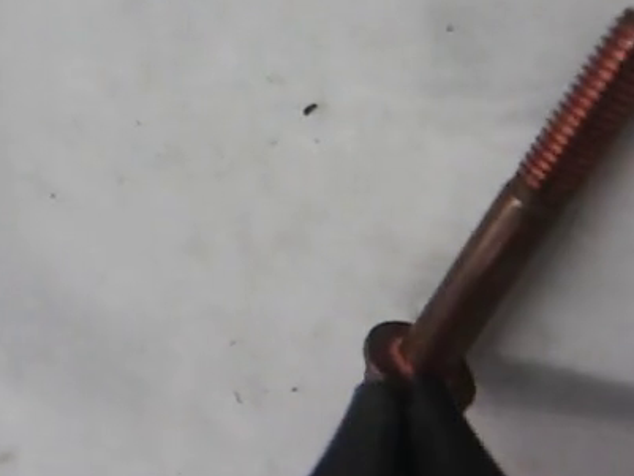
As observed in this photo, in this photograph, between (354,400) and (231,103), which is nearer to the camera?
(354,400)

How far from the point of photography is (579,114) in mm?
97

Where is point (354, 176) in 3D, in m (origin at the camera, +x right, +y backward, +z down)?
(0.006, -0.128, -0.010)

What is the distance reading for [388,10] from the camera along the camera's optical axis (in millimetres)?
114

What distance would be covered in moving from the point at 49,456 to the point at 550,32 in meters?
0.179

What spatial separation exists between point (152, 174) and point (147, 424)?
67 mm

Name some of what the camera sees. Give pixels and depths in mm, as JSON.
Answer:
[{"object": "copper bolt", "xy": [517, 217], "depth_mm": 105}]

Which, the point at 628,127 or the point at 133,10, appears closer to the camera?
the point at 628,127

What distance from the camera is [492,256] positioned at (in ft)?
0.356

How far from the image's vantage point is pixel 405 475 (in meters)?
0.097

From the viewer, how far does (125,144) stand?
0.157 metres

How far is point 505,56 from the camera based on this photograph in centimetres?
10.6

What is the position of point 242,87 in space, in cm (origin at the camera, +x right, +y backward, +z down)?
(-1.3, -13.5, -2.6)

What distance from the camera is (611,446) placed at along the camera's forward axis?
0.388 ft

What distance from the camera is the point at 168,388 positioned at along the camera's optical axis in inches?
7.08

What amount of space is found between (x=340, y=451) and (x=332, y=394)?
5.1 centimetres

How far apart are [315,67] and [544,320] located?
5.4 cm
